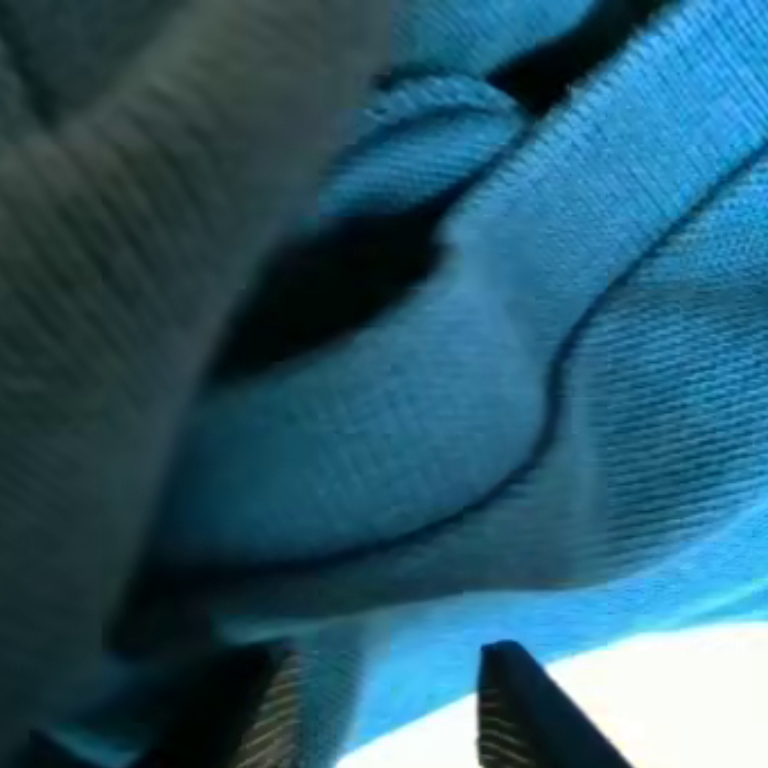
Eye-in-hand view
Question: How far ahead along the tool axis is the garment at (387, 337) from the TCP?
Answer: 12 mm

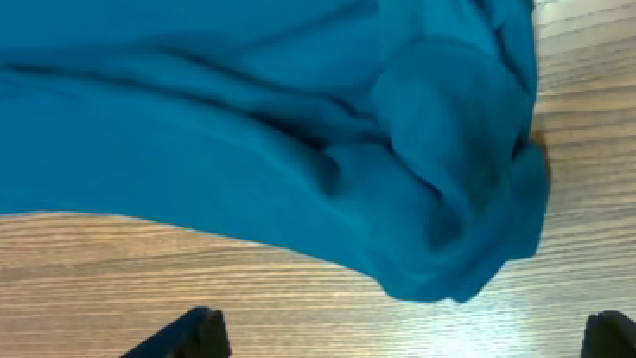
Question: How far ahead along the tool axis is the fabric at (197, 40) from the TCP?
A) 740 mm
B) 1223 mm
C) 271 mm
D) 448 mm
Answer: C) 271 mm

